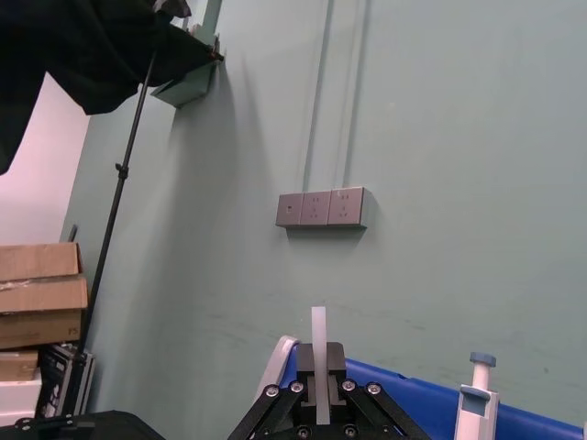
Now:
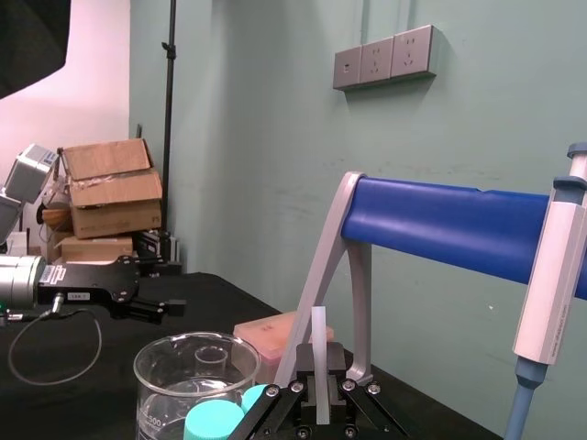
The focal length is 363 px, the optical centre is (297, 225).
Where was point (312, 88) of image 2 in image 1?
[256, 220]
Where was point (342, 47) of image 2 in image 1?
[286, 190]
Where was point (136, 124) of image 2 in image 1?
[71, 224]
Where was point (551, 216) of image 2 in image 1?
[461, 422]
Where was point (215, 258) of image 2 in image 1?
[135, 383]
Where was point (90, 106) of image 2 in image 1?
[24, 202]
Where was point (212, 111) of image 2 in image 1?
[156, 225]
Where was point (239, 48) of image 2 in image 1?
[191, 173]
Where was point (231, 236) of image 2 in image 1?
[157, 358]
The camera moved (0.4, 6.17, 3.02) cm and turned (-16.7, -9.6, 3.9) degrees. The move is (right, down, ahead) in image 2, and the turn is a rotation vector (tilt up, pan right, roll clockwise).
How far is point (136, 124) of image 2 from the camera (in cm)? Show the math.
In image 1: (71, 224)
Lens distortion: small
Corrected for the turn = (71, 224) rotated by (16.7, 9.6, -3.9) degrees = (139, 133)
Shift in y = 133 − 124 = 9 px, too small to triangulate
Depth by eye ≈ 234.9 cm
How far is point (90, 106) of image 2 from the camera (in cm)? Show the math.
In image 1: (24, 202)
Lens distortion: small
Corrected for the turn = (24, 202) rotated by (16.7, 9.6, -3.9) degrees = (94, 115)
Shift in y = 115 − 106 = 9 px, too small to triangulate
Depth by eye ≈ 232.2 cm
